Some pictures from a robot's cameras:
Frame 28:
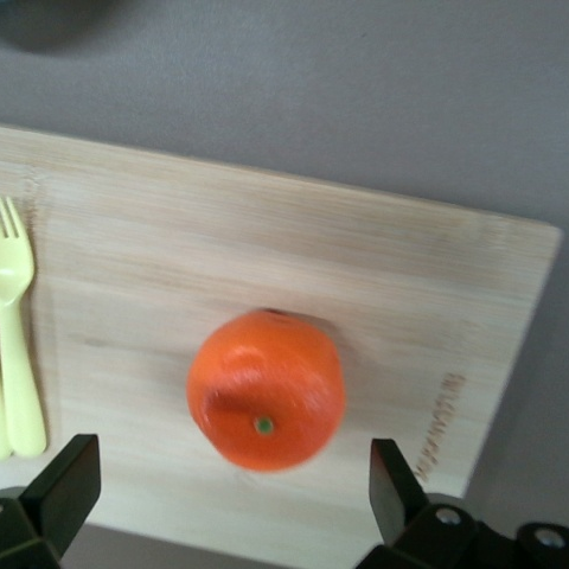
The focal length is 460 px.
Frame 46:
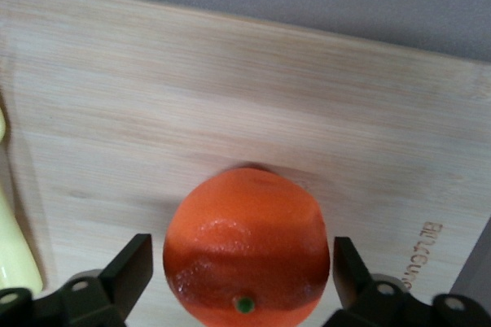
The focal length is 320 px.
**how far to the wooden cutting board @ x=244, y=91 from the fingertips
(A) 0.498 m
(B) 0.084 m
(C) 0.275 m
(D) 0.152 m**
B

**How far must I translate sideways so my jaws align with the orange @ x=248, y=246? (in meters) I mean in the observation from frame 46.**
right 0.005 m

